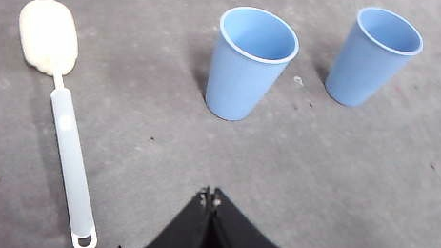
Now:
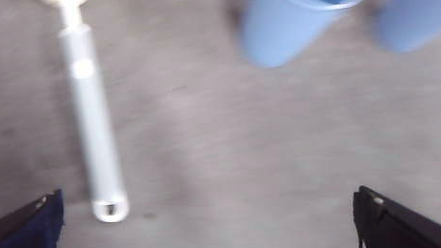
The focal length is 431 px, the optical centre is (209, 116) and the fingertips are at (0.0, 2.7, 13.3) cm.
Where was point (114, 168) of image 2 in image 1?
[87, 206]
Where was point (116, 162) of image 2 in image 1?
[90, 201]
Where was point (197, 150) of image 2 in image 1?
[165, 190]
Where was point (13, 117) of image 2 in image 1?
[3, 166]
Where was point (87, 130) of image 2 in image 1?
[65, 173]
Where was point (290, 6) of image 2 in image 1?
[241, 61]
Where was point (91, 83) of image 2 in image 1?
[72, 134]
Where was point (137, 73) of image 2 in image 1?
[114, 128]
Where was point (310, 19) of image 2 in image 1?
[259, 72]
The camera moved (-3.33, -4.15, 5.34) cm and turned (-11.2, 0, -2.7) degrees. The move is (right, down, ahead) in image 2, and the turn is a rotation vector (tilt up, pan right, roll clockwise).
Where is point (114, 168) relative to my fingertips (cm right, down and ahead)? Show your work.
In image 1: (87, 206)
Lens distortion: small
Corrected for the turn = (87, 206) rotated by (11.2, 0, 2.7) degrees = (87, 115)
Shift in y = 115 - 168 = -53 px
Pixels from centre = 115 - 116 = -1 px
Depth = (focal length × move down - pixels from centre × move ahead) / shift = (431 × (-4.15) - (-1) × 5.34) / (-53) = (-1788.65 - (-5.34)) / (-53) = -1783.31 / (-53) = 33.6 cm
Right of the camera = (x - centre x) × depth / focal length = (114 - 209) × 33.6 / 431 = -7.4 cm
Down from the camera = (y - centre y) × depth / focal length = (168 - 116) × 33.6 / 431 = 4.1 cm
From the fingertips = (right, down, depth) - fingertips = (-7.4, 4.1, 33.6) - (0.0, 2.7, 13.3) = (-7.4, 1.4, 20.3) cm
Between the fingers? no
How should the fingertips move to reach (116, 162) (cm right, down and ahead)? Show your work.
In image 1: (90, 201)
Lens distortion: small
Corrected for the turn = (90, 201) rotated by (11.2, 0, 2.7) degrees = (90, 110)
Shift in y = 110 - 162 = -52 px
Pixels from centre = 110 - 116 = -6 px
Depth = (focal length × move down - pixels from centre × move ahead) / shift = (431 × (-4.15) - (-6) × 5.34) / (-52) = (-1788.65 - (-32.04)) / (-52) = -1756.61 / (-52) = 33.8 cm
Right of the camera = (x - centre x) × depth / focal length = (116 - 209) × 33.8 / 431 = -7.3 cm
Down from the camera = (y - centre y) × depth / focal length = (162 - 116) × 33.8 / 431 = 3.6 cm
From the fingertips = (right, down, depth) - fingertips = (-7.3, 3.6, 33.8) - (0.0, 2.7, 13.3) = (-7.3, 0.9, 20.5) cm
Between the fingers? no
